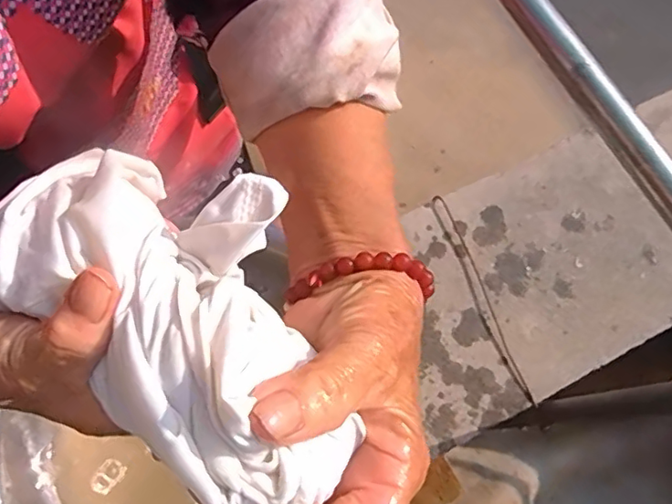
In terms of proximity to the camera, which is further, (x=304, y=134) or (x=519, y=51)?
(x=519, y=51)

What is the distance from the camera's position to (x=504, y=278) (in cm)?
63.2

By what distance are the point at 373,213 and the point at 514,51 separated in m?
1.18

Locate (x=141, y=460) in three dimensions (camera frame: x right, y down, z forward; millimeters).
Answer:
(-178, 191, 495)

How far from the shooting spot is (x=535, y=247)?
2.119 ft

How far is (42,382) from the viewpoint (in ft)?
0.64

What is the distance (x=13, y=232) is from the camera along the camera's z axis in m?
0.20

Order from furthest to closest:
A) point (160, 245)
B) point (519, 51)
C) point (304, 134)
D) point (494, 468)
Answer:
1. point (519, 51)
2. point (494, 468)
3. point (304, 134)
4. point (160, 245)

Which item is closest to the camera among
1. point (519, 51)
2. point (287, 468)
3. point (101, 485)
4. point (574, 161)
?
point (287, 468)

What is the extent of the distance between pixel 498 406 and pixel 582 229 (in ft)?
0.76

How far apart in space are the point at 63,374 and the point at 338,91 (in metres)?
0.16

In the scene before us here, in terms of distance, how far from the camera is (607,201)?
675 mm

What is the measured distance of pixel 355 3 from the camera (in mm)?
253

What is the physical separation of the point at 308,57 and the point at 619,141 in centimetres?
23.7

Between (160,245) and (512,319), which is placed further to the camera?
(512,319)

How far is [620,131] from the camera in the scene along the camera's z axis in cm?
37.7

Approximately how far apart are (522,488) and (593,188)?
486mm

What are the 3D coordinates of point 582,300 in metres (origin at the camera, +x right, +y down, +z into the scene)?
(0.273, 0.054, 0.630)

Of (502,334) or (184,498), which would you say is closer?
(184,498)

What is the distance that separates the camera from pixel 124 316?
18.4 centimetres

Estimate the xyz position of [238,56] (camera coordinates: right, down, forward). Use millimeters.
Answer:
(-47, -95, 266)

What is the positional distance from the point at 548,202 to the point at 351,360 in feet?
1.81

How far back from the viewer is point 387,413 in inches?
7.71
